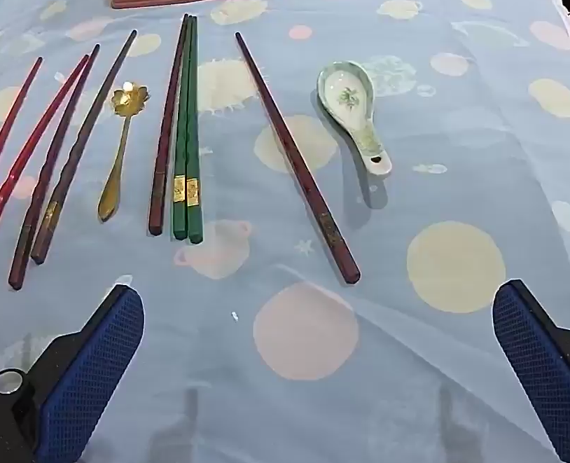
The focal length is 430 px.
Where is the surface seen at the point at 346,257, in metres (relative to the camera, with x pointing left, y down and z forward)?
(-0.030, 0.013, 0.213)

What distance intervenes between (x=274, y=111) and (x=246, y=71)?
0.057 m

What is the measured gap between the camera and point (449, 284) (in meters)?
0.201

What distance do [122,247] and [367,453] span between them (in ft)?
0.526

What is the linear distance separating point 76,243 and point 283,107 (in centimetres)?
16.0

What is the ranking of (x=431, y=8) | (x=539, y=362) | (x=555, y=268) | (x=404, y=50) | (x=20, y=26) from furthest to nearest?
(x=20, y=26)
(x=431, y=8)
(x=404, y=50)
(x=555, y=268)
(x=539, y=362)

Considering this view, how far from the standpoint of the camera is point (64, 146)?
10.81 inches

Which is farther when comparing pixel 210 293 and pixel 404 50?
pixel 404 50

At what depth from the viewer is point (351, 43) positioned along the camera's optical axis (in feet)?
1.054

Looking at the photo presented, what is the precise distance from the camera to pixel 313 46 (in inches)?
12.74

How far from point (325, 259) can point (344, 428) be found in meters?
0.085

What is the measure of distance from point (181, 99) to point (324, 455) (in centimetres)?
24.0

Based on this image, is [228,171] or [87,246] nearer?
[87,246]

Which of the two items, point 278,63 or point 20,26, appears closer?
point 278,63

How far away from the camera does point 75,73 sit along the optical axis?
32.1cm

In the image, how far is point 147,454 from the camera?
0.164 meters

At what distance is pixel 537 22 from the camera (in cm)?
33.7

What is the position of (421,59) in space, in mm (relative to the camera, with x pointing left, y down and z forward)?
(-105, -131, 304)

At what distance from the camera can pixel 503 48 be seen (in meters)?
0.309

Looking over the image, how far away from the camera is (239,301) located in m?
0.207

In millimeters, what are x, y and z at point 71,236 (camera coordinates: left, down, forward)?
(125, 6, 232)

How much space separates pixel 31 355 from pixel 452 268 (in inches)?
8.59

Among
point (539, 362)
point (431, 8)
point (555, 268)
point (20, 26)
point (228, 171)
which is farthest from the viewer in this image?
point (20, 26)
